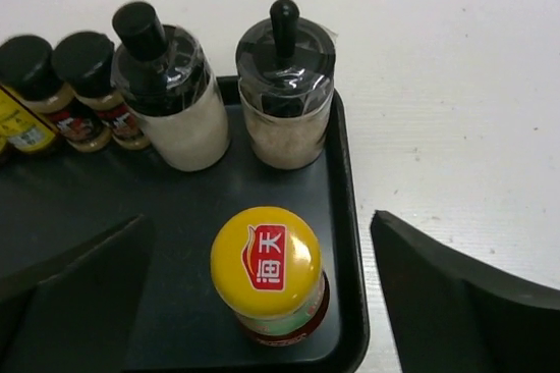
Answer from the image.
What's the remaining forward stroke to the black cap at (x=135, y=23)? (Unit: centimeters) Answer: 11.7
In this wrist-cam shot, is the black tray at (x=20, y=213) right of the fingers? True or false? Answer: false
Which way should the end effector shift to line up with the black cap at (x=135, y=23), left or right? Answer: left
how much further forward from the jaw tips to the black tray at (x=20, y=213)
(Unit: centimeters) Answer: 10.4
